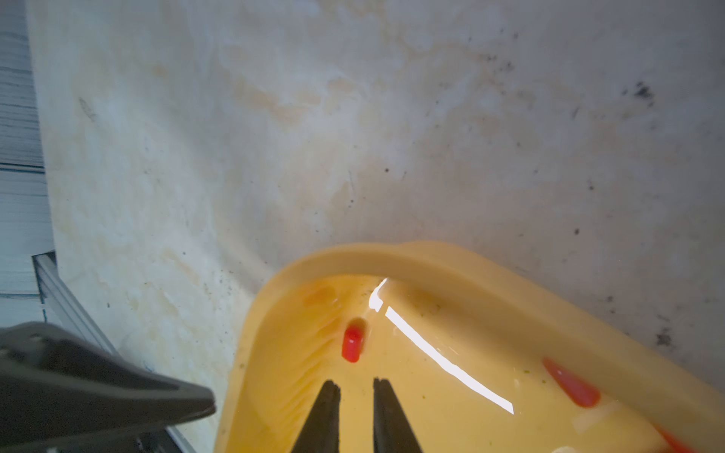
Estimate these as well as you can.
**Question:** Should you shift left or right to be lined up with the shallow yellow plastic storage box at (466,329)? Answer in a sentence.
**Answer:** In this image, the shallow yellow plastic storage box at (466,329) sits on the gripper's right.

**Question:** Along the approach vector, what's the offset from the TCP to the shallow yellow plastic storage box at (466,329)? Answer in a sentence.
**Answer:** Depth-wise, along the approach, the shallow yellow plastic storage box at (466,329) lies in front of the fingers by 0.7 inches.

